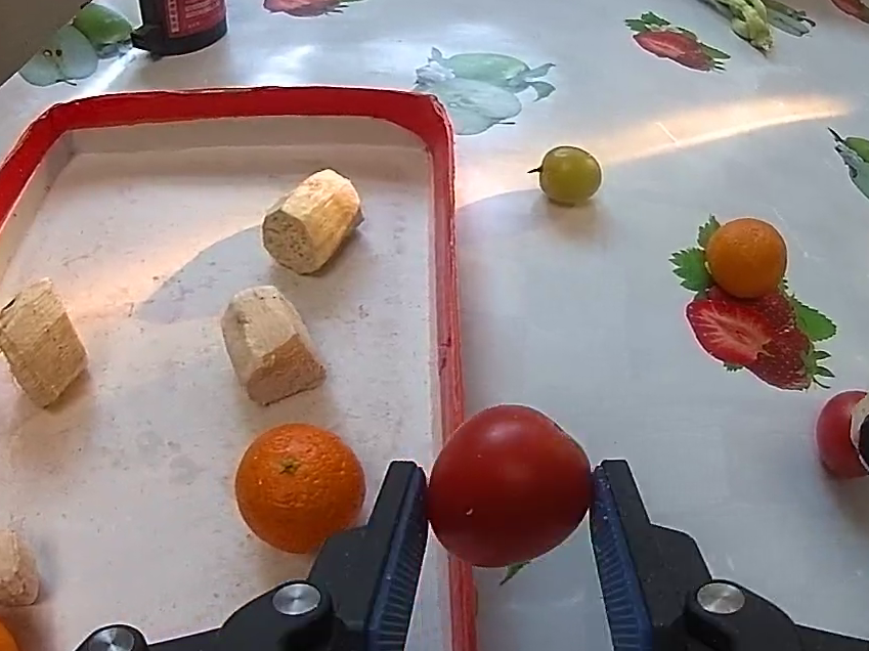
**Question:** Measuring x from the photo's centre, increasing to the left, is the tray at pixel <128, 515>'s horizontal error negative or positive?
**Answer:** Positive.

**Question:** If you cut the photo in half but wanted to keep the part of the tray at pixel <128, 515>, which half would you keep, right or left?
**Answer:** Left.

